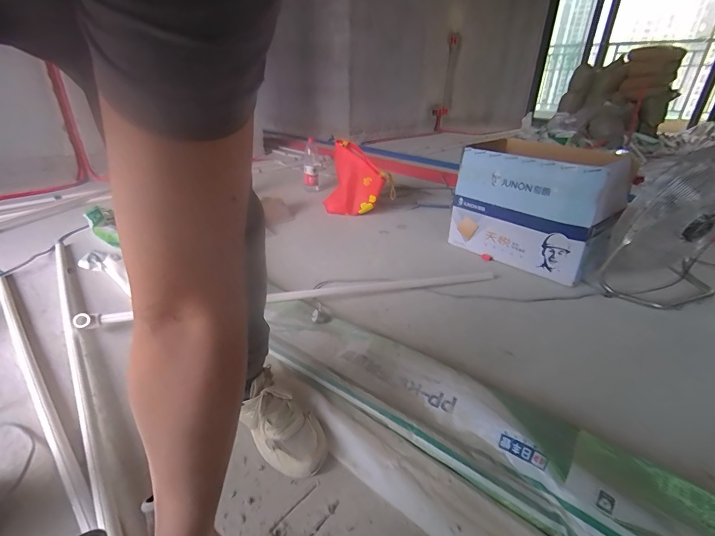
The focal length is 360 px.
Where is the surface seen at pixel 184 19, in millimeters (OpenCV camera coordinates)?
(-74, -107, 153)

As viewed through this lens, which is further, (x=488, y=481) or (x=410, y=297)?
(x=410, y=297)

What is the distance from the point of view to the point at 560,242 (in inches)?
47.37

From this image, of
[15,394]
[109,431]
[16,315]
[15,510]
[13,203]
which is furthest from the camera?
[13,203]

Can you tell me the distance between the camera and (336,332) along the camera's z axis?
93.3 centimetres

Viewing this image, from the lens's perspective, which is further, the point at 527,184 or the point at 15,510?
the point at 527,184

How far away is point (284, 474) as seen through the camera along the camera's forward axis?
63.4 centimetres

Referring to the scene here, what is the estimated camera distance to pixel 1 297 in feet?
3.630

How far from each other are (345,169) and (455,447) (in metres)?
1.484

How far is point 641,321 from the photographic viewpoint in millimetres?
1104

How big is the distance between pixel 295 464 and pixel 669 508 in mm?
591

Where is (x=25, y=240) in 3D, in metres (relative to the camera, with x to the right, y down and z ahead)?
(-1.493, -0.125, 1.599)

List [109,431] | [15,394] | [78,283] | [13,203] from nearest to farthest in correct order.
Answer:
[109,431]
[15,394]
[78,283]
[13,203]

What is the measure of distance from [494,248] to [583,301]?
1.192ft

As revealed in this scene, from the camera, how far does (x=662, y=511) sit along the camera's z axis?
0.535m

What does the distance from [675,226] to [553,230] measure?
0.347 m

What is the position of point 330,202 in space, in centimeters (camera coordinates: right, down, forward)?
(-14.7, -35.3, 191.2)

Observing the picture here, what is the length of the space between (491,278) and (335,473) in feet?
2.988

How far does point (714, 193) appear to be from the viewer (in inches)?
40.47

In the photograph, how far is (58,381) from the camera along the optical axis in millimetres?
789

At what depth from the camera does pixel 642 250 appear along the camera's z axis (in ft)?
5.003

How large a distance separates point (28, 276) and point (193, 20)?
1.554 meters

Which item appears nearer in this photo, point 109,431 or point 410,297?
point 109,431
